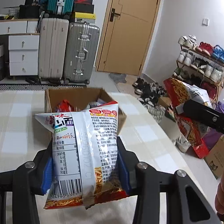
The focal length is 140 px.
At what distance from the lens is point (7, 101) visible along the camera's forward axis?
0.410m

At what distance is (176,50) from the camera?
221.1 cm

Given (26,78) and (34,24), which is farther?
(26,78)

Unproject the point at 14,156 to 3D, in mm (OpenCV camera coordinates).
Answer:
(-241, 118, 264)

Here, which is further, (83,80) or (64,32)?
(83,80)

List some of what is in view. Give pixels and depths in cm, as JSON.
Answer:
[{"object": "puffy white-and-red snack bag", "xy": [84, 153], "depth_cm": 9.0}, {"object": "checked table", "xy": [6, 120], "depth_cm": 34.0}]

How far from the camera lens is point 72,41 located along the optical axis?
4.986ft

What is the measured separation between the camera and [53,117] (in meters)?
0.100

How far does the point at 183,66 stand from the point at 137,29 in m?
1.317

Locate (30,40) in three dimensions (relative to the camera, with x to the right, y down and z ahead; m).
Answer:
(-0.981, -0.899, 1.290)

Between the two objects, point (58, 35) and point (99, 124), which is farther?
point (58, 35)

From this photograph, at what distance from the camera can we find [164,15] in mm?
2281

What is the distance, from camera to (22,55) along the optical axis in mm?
1355

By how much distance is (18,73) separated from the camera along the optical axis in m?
1.476

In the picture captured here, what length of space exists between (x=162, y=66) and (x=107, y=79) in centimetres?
125.1

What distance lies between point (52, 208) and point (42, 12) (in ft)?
6.132

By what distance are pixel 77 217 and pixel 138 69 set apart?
10.505 feet

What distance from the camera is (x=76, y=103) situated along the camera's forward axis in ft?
1.578
